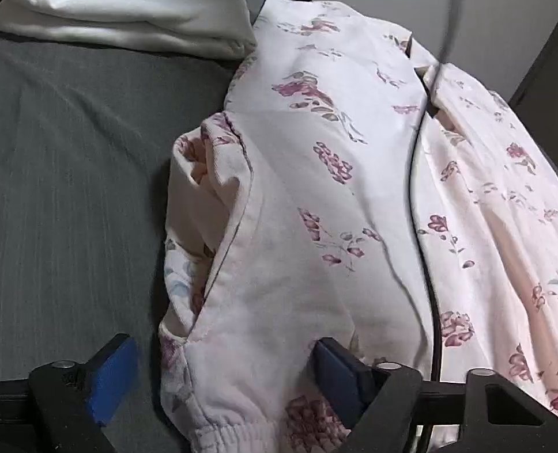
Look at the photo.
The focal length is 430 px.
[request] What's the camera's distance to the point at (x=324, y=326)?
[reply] 147 mm.
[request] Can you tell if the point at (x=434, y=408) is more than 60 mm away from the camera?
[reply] Yes.
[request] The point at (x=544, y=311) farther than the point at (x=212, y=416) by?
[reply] 118 mm.
